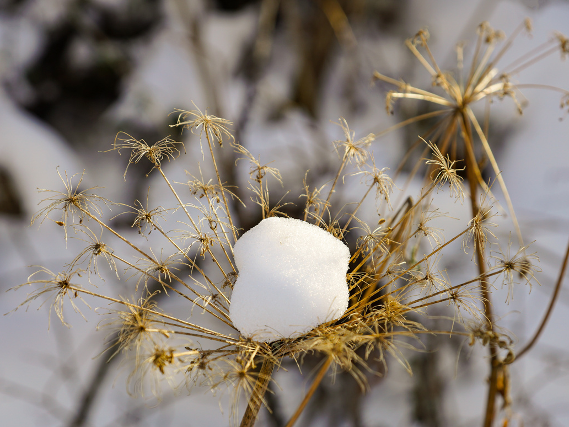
The z-distance from the camera to the dried seed head @ (205, 123) is 13.4 cm.
The seed head spokes @ (146, 149) has a depth from the camera of 13.9 cm.
The segment joining the snowball @ (287, 278) and the dried seed head @ (205, 123) has a length of 4.0 cm.
From the spot at (248, 280) to the seed head spokes @ (146, 149) it is 4.0 cm.
